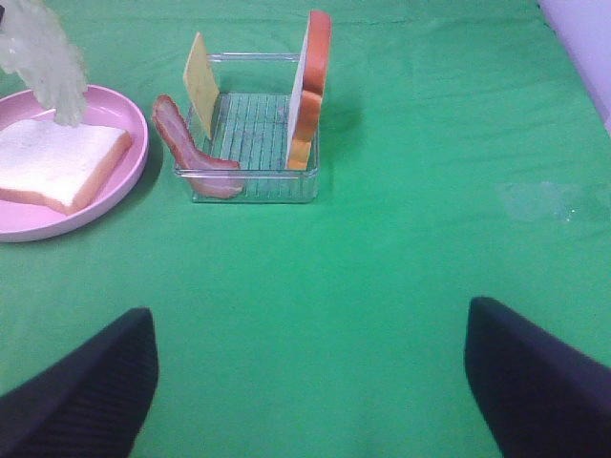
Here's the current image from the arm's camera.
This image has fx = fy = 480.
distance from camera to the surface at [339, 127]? 534 millimeters
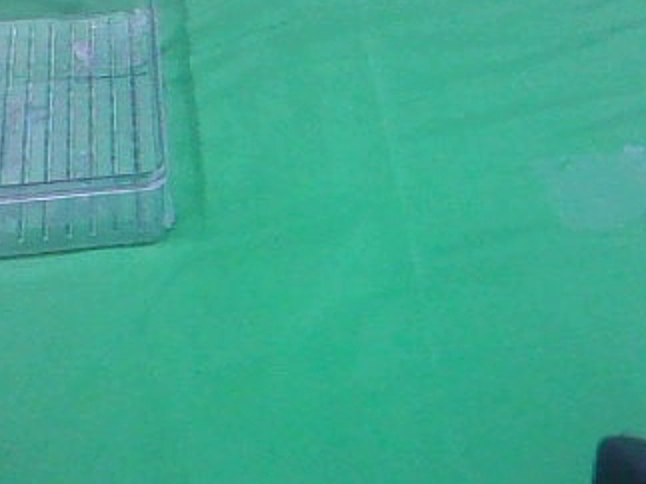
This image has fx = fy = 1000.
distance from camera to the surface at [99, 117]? 507 millimeters
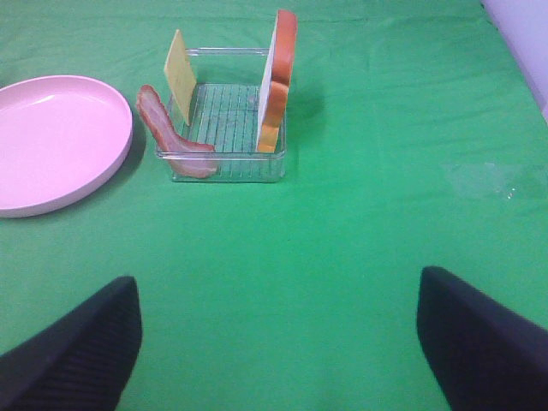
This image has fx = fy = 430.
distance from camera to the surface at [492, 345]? 85 millimeters
